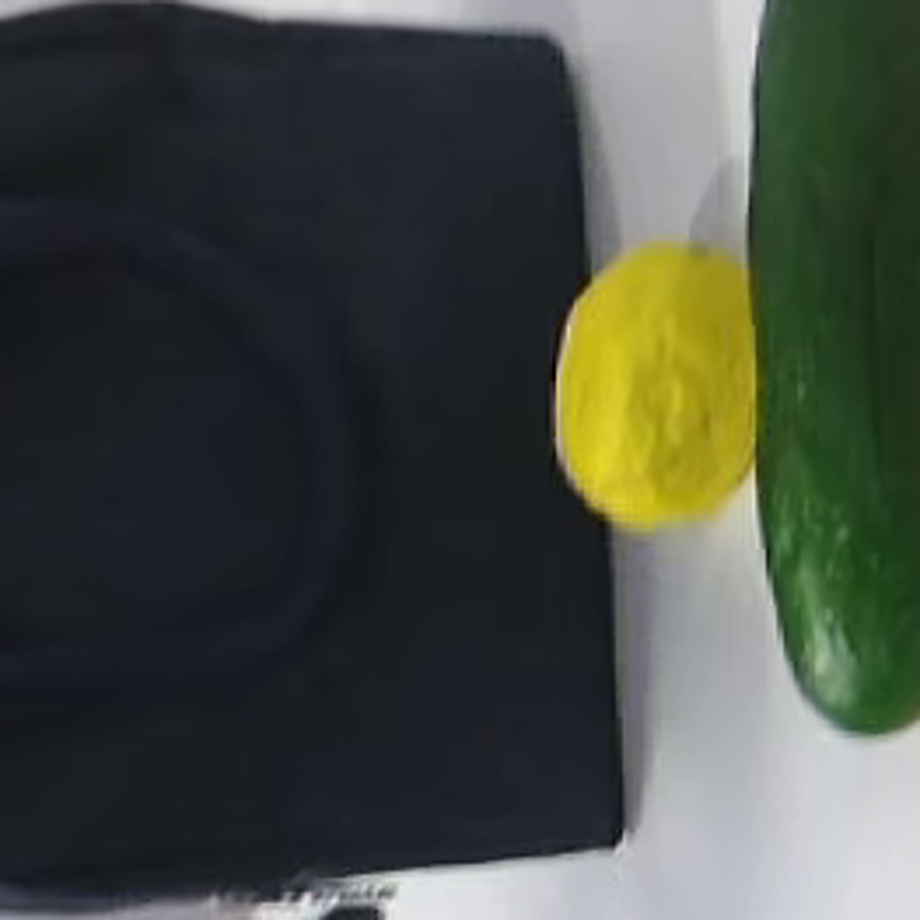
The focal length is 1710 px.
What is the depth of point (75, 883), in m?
0.411
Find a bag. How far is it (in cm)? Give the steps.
Position in the image: (208, 568)
Opposite edges: (161, 4), (224, 890)
Size in pixels = √((224 − 161)² + (890 − 4)²) = 888 px
Real size ≈ 22.9 cm
Depth = focal length × real size / size in pixels = 1710 × 22.9 / 888 = 44.1 cm
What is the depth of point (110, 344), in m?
0.414
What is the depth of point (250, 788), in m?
0.420
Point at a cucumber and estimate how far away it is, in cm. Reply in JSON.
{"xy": [862, 166], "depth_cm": 31.4}
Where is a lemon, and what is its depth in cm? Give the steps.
Position in the image: (659, 348)
Opposite edges: (655, 246), (655, 526)
Size in pixels = 526 − 246 = 280 px
Real size ≈ 6.3 cm
Depth = focal length × real size / size in pixels = 1710 × 6.3 / 280 = 38.5 cm
